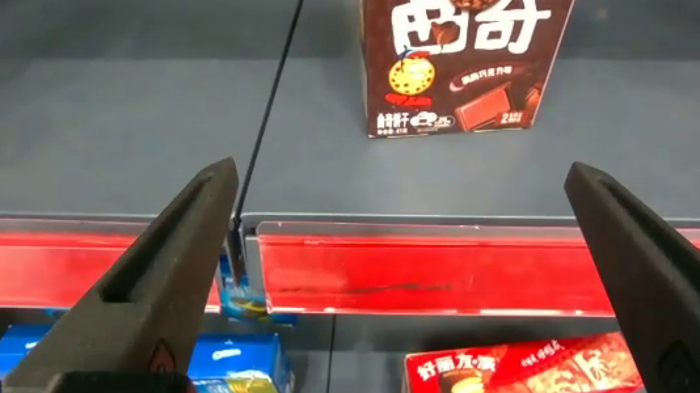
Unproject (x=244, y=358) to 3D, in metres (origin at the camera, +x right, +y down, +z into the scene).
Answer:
(-0.106, 0.163, 0.443)

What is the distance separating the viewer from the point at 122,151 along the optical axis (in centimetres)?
24.0

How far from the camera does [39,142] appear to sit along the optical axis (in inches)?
9.81

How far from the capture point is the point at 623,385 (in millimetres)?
417

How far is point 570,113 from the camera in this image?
24.0 centimetres

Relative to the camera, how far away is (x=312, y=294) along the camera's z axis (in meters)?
0.21

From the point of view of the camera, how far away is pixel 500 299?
0.20 m

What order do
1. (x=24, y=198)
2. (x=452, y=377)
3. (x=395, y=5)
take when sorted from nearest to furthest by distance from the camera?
(x=395, y=5) < (x=24, y=198) < (x=452, y=377)

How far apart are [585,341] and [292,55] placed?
0.41 metres

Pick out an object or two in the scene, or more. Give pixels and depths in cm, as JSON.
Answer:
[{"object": "red shelf-edge strip", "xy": [416, 273], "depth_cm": 19.7}, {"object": "brown biscuit box", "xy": [468, 37], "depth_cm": 19.2}]

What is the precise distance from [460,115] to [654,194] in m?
0.10

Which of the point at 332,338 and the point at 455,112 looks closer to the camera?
the point at 455,112

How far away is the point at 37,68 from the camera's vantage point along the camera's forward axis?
0.975ft

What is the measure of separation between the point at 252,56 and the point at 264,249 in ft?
0.51

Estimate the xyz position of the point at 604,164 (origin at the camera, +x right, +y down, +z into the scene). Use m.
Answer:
(0.132, -0.017, 0.214)

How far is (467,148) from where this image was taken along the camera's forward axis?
0.23 meters

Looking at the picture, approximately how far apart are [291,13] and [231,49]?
0.06 meters

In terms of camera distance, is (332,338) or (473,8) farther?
(332,338)
